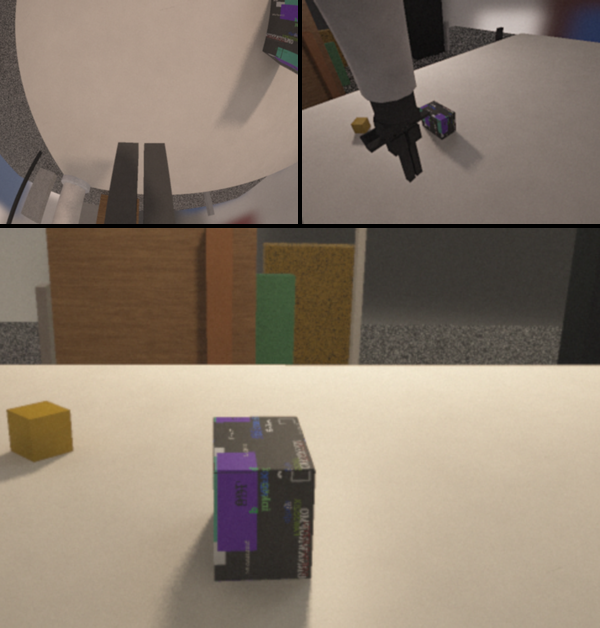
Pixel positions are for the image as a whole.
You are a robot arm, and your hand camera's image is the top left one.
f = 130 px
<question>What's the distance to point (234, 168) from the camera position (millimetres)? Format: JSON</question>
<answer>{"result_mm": 274}</answer>
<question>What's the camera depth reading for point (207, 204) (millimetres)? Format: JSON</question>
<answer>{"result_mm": 1503}</answer>
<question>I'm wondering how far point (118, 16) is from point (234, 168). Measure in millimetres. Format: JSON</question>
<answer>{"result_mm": 401}</answer>
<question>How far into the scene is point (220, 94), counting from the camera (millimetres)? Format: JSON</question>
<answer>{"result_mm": 147}</answer>
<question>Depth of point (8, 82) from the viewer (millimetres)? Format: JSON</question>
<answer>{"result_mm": 794}</answer>
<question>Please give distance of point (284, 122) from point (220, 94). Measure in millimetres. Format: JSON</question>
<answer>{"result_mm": 250}</answer>
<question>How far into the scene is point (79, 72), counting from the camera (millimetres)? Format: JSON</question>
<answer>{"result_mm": 127}</answer>
